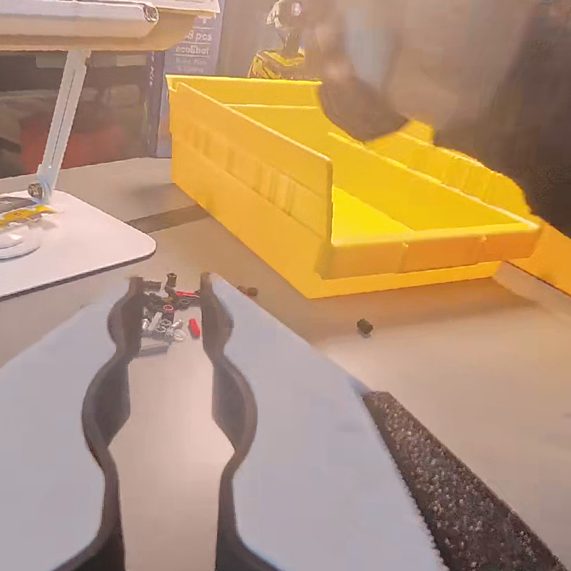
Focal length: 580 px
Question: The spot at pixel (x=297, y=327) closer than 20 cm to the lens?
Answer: No

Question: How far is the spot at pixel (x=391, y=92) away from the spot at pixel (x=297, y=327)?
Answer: Estimated: 160 mm.

